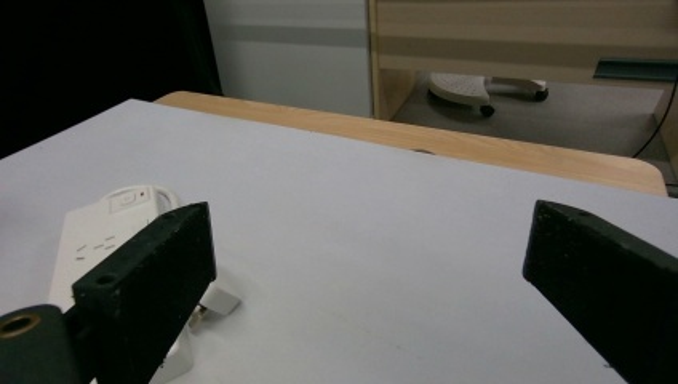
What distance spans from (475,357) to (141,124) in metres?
0.569

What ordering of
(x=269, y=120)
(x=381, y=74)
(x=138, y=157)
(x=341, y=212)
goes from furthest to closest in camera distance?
1. (x=381, y=74)
2. (x=269, y=120)
3. (x=138, y=157)
4. (x=341, y=212)

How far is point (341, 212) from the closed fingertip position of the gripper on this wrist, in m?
0.232

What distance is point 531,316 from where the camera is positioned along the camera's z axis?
239 millimetres

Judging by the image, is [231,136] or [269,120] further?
[269,120]

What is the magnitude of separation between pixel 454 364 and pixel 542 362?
5.4cm

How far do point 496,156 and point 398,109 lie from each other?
147.5 centimetres

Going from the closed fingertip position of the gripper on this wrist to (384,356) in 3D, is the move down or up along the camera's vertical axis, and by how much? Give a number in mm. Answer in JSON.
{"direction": "down", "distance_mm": 101}

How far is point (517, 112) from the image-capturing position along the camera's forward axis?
5.576 feet

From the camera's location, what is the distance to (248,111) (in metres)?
0.605

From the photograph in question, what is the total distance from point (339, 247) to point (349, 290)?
0.047 m

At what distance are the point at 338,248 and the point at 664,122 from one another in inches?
70.53

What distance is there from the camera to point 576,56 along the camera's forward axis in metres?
1.192

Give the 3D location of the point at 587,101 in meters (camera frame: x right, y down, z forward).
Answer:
(1.243, -0.449, 1.719)

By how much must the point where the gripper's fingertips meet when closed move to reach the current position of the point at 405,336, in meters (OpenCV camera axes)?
(0.037, 0.092, 0.124)

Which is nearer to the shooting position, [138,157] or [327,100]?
[138,157]

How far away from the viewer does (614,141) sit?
1.423 metres

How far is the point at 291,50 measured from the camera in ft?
5.132

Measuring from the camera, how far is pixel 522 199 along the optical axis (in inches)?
13.13

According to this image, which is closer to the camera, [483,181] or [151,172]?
[483,181]

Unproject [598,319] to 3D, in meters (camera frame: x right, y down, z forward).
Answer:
(0.056, 0.027, 0.074)

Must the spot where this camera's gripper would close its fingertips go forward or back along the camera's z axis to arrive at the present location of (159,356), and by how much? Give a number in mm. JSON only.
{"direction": "back", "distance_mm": 43}

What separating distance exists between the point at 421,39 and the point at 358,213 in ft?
4.031

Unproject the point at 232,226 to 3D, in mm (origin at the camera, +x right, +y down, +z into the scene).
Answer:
(-104, 34, 342)

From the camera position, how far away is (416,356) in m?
0.225

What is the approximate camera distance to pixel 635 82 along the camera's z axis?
3.781 ft

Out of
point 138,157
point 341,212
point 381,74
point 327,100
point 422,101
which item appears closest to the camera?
point 341,212
